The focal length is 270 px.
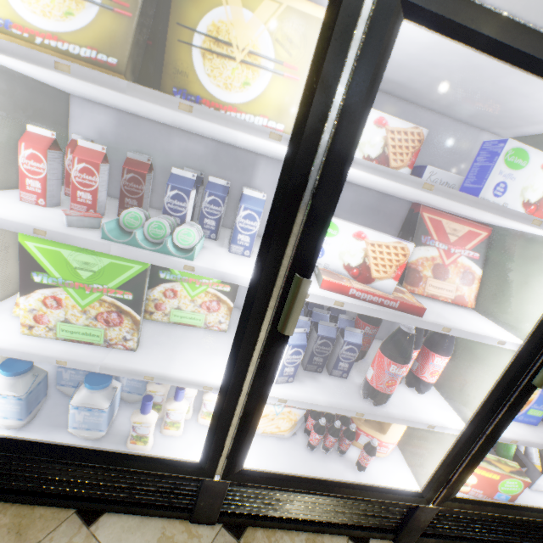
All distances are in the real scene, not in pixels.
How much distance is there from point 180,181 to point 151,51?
395mm

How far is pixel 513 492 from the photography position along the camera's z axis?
136 cm

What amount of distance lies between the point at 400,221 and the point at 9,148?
5.66 ft

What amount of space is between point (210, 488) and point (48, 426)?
73cm

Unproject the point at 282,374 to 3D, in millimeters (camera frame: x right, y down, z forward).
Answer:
(43, 415, 1094)

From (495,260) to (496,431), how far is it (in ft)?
2.40

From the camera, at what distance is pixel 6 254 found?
1064mm

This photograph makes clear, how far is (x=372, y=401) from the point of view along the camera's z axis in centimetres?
116

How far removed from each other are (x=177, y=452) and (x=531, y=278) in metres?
1.64

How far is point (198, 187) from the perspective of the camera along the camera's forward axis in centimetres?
117

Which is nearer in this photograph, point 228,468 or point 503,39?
point 503,39

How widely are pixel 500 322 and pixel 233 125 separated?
1.32 meters

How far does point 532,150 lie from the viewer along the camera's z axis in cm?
86

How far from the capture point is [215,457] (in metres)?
1.08

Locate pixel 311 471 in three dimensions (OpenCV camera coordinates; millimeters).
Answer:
(189, 939, 1276)

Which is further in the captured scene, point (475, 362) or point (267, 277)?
point (475, 362)

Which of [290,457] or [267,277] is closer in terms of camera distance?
[267,277]

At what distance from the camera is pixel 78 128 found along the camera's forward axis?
1236 mm

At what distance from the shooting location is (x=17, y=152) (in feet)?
3.28

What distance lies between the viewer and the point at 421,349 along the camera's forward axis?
130 cm

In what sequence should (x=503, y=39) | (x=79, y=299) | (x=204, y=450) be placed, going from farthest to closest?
(x=204, y=450), (x=79, y=299), (x=503, y=39)

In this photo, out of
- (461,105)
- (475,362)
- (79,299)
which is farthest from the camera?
(475,362)

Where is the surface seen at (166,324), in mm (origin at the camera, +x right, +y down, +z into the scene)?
(-489, 247, 1267)
